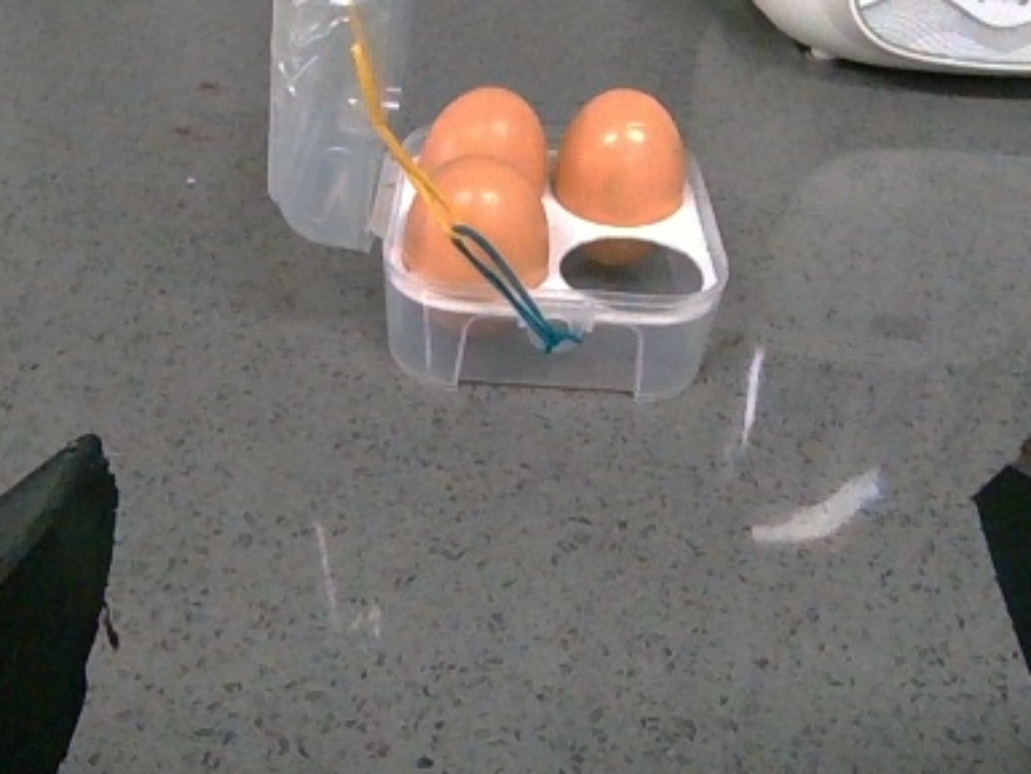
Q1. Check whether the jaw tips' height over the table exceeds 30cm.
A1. no

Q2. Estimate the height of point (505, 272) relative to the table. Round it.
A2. It's 5cm up.

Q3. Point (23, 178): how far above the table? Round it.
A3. Its height is 0cm.

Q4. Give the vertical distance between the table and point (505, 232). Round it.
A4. It's 5cm up.

